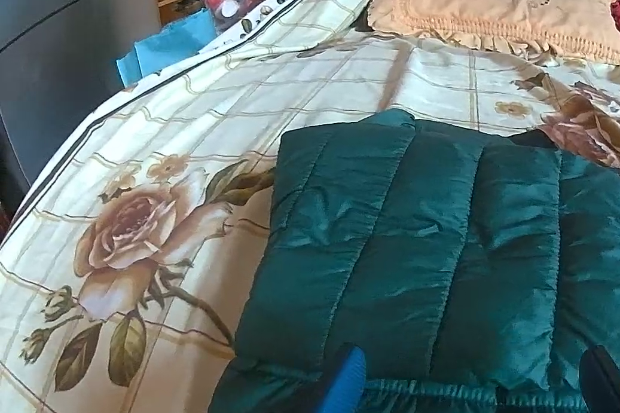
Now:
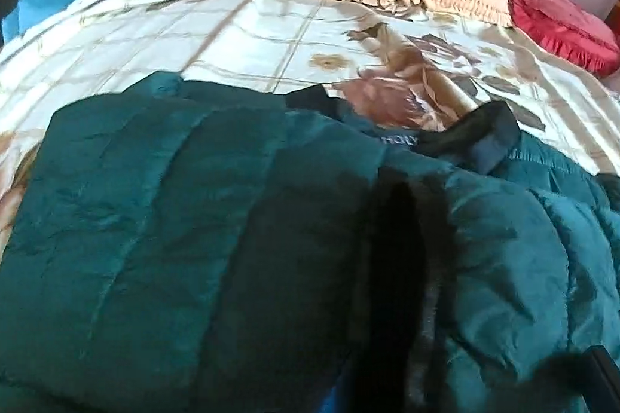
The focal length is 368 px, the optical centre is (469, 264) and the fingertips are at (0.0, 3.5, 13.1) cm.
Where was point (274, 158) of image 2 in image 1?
[559, 186]
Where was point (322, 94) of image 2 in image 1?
[544, 138]
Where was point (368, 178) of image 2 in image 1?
out of view
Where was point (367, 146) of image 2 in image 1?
[616, 178]
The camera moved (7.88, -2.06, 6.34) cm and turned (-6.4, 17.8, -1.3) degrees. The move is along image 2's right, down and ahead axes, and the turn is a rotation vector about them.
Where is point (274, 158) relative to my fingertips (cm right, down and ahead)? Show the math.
Same point in image 1: (559, 186)
Lens distortion: too large to triangulate
Depth by eye ≈ 14.8 cm
Right of the camera ≈ -9.1 cm
Down from the camera ≈ -4.9 cm
Offset = (right, down, depth) - fingertips = (-9.1, -4.9, 14.8) - (0.0, 3.5, 13.1) = (-9.1, -8.4, 1.7) cm
Is that point where the fingertips would close? no
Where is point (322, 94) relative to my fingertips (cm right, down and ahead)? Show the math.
Same point in image 1: (544, 138)
Lens distortion: too large to triangulate
Depth by eye ≈ 22.3 cm
Right of the camera ≈ -10.3 cm
Down from the camera ≈ -11.9 cm
Offset = (right, down, depth) - fingertips = (-10.3, -11.9, 22.3) - (0.0, 3.5, 13.1) = (-10.3, -15.4, 9.2) cm
Is that point where the fingertips would close? no
